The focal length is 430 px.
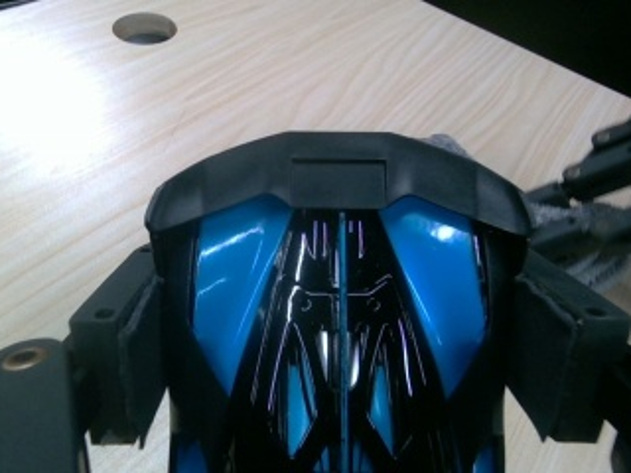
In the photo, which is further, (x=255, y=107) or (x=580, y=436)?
(x=255, y=107)

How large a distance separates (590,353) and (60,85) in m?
0.319

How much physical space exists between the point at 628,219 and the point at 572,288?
0.139 meters

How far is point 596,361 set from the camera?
0.066 m

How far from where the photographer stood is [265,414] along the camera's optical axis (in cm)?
7.5

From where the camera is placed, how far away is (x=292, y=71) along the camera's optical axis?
326mm

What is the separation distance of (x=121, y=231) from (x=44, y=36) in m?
0.199

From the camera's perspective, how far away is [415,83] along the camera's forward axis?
13.52 inches

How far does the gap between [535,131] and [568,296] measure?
30.3cm

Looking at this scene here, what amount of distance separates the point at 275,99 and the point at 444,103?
0.430ft

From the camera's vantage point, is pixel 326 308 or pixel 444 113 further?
pixel 444 113

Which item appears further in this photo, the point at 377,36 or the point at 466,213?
the point at 377,36

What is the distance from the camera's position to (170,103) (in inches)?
11.05

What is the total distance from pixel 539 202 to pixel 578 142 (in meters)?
0.154

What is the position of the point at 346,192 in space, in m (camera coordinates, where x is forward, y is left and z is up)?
(0.073, -0.005, 0.008)

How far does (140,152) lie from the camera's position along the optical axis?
0.817 feet

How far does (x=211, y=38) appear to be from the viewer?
0.336 metres

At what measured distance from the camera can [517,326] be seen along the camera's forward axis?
3.12 inches

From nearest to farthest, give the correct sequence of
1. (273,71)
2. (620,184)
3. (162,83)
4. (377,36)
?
(620,184), (162,83), (273,71), (377,36)

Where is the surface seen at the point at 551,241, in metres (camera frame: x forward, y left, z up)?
(0.199, -0.105, -0.002)

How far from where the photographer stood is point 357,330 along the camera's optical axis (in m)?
0.075

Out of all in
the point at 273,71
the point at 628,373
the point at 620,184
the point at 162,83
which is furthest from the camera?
the point at 273,71

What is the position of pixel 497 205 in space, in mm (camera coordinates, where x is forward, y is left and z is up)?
(75, -31, 5)
